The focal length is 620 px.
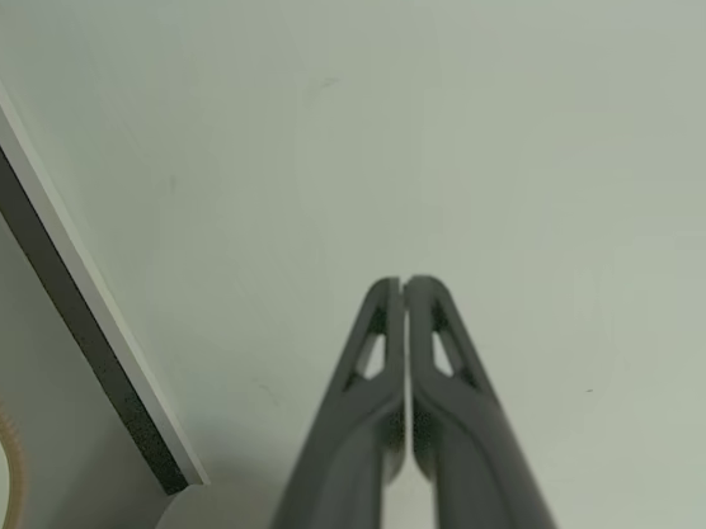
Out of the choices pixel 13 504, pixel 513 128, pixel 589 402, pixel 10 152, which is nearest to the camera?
pixel 13 504

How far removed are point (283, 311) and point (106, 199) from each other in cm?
22.1

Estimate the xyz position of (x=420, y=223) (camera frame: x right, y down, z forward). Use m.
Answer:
(0.069, -0.041, 0.622)

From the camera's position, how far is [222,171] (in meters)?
0.617

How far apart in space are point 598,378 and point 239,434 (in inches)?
18.20

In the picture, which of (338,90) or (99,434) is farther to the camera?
(99,434)

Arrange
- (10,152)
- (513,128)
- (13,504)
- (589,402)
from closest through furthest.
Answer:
(13,504) < (513,128) < (10,152) < (589,402)

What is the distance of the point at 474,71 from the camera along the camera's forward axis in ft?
1.740

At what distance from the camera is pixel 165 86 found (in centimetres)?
57.6

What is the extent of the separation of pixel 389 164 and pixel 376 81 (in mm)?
80

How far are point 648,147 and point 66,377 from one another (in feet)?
2.226

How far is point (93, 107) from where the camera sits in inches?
23.45

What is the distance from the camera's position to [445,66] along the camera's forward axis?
0.531 m

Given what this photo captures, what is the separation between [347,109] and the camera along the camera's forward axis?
1.855ft

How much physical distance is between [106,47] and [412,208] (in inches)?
12.46

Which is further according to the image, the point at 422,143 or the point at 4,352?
the point at 4,352

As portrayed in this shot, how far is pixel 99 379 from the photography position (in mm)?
796

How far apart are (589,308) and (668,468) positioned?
290 mm

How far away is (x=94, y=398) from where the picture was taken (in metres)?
0.790

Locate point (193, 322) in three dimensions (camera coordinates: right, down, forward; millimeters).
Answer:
(-183, 68, 736)

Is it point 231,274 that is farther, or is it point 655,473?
point 655,473

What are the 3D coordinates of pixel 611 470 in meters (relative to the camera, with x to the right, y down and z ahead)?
(0.336, 0.268, 0.791)

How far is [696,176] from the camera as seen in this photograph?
0.557m
